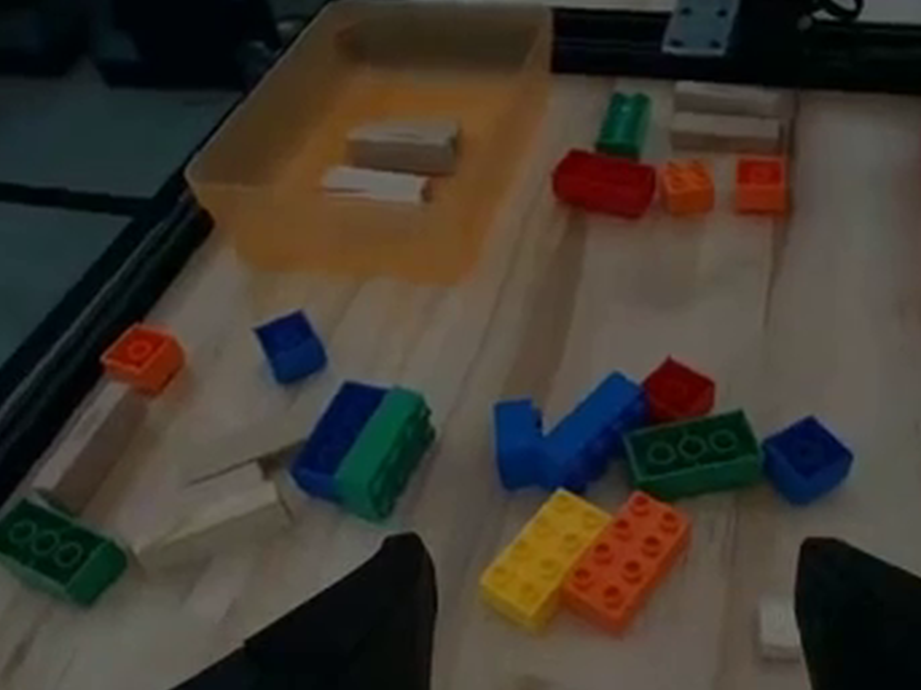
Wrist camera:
- Determine the physical width of the blue brick at (806, 457).
- ~3.9 centimeters
- Work out whether the yellow brick at (527, 573) or the orange tray at (390, 60) is the more distant one.
- the orange tray
